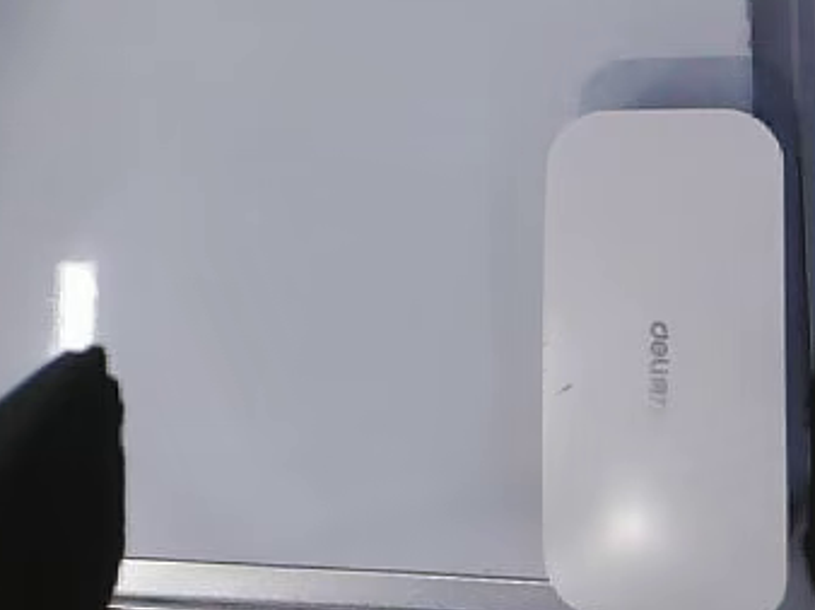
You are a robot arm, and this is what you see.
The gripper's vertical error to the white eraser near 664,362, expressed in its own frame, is 0.093 meters down.
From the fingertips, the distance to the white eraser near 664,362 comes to 0.183 meters.
